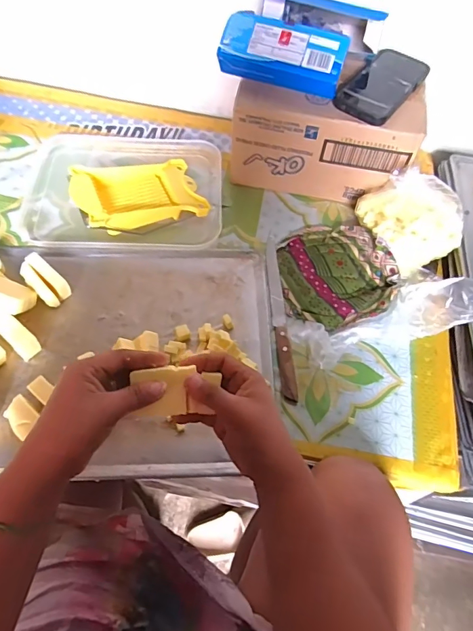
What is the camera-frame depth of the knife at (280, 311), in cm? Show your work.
Edges: (269, 239), (290, 404)
Actual size across the line of sight ≈ 23.8 cm
Size in the image = √((290 - 269)² + (404 - 239)²) = 166 px
Focal length ≈ 420 px
Depth = focal length · actual size / size in the image = 420 · 23.8 / 166 = 60.2 cm
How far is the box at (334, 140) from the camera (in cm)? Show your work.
Edges: (231, 138), (422, 143)
Actual size across the line of sight ≈ 31.4 cm
Size in the image = √((422 - 231)² + (143 - 138)²) = 191 px
Depth = focal length · actual size / size in the image = 420 · 31.4 / 191 = 69.0 cm
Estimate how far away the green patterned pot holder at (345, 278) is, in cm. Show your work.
Edges: (280, 277), (398, 277)
Actual size across the line of sight ≈ 17.6 cm
Size in the image = 398 - 280 = 118 px
Depth = focal length · actual size / size in the image = 420 · 17.6 / 118 = 62.6 cm
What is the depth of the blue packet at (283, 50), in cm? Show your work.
Edges: (221, 38), (342, 69)
Actual size across the line of sight ≈ 17.8 cm
Size in the image = √((342 - 221)² + (69 - 38)²) = 125 px
Depth = focal length · actual size / size in the image = 420 · 17.8 / 125 = 59.8 cm
